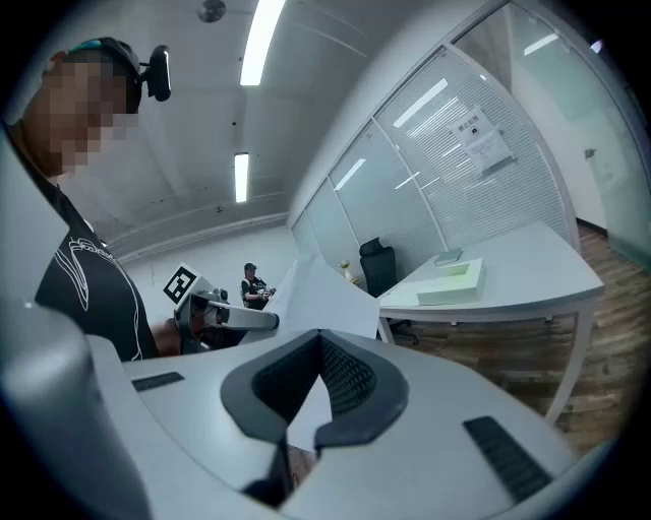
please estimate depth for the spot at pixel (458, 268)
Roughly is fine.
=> about 62cm
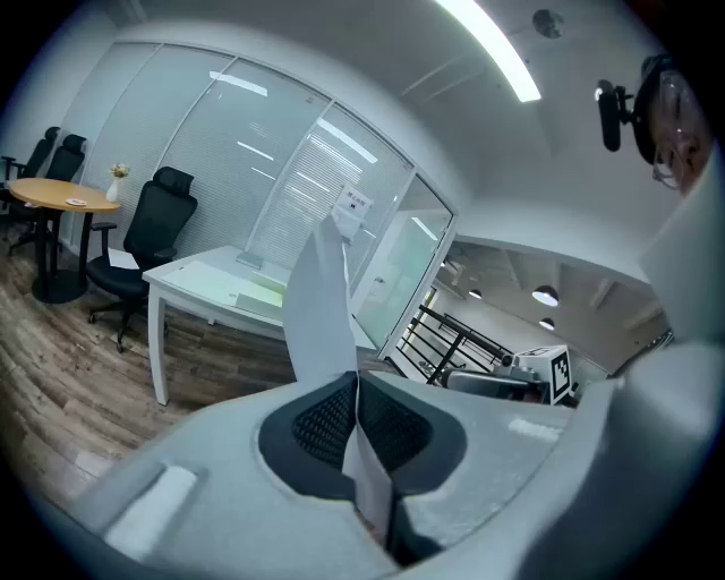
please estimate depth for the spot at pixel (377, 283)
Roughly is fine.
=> about 201cm
